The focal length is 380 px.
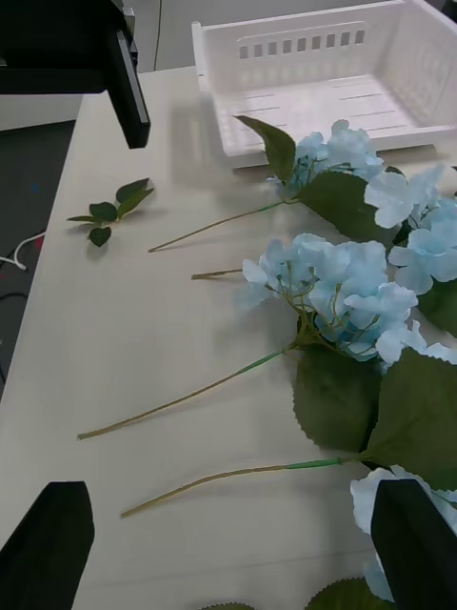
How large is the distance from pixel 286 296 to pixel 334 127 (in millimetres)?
211

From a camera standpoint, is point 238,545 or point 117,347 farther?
point 117,347

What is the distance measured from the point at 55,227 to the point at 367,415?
0.451m

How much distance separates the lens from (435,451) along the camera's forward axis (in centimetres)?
21.7

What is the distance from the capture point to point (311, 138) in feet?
1.502

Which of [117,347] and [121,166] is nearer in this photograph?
[117,347]

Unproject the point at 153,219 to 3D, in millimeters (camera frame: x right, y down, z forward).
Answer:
(-94, -117, 504)

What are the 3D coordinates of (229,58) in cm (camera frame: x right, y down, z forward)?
(1.1, -42.5, 63.7)

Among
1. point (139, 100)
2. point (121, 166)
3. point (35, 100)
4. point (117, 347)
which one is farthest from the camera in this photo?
point (35, 100)

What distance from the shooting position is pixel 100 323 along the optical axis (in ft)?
1.339

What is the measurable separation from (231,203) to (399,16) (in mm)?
451

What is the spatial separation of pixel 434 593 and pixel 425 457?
17.1 cm

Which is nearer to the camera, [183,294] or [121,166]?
[183,294]

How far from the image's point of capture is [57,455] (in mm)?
327

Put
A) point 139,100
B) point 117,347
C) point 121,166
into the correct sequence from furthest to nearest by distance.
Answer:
point 121,166
point 117,347
point 139,100

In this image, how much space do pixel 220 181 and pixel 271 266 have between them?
0.242 meters

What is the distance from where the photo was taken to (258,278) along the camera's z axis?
34.1cm

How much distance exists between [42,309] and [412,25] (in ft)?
2.292

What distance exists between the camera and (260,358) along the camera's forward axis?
1.201 feet

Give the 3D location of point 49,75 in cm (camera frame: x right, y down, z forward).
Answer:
(-10.3, -13.6, 21.9)

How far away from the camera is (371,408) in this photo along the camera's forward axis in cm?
32.3

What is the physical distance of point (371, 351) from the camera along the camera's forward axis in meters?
0.319

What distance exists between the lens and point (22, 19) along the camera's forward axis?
0.649 feet
